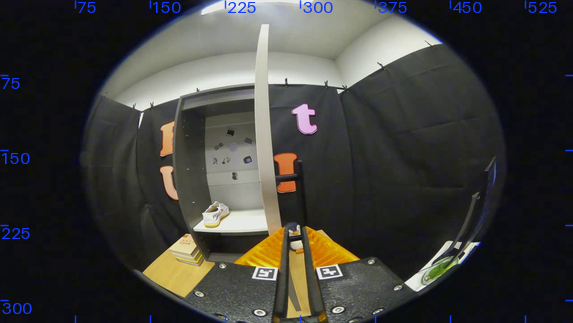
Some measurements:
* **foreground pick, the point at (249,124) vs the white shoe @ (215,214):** The white shoe @ (215,214)
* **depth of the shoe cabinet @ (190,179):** 541 mm
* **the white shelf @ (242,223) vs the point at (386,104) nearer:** The white shelf @ (242,223)
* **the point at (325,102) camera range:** 1097 mm
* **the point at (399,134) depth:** 761 mm
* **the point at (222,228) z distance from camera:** 502 mm
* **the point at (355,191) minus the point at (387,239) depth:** 322 mm
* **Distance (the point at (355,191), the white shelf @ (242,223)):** 932 mm
